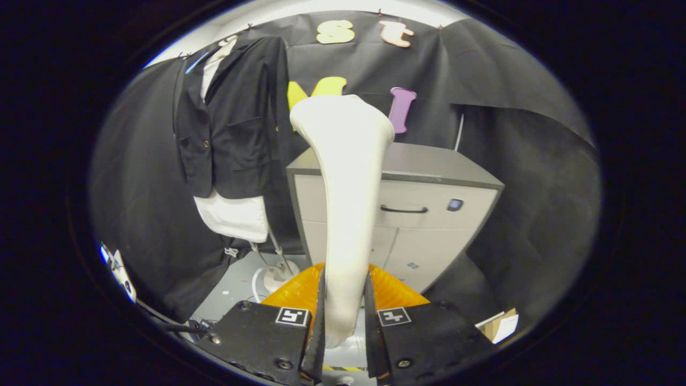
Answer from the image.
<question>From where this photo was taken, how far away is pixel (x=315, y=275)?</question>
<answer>Roughly 11.1 cm</answer>
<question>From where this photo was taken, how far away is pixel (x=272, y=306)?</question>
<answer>Roughly 6.1 cm</answer>
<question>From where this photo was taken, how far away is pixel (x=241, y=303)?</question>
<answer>Roughly 5.5 cm</answer>
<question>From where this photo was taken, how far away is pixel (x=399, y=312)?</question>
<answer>Roughly 5.8 cm</answer>
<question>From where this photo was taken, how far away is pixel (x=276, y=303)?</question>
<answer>Roughly 6.9 cm</answer>
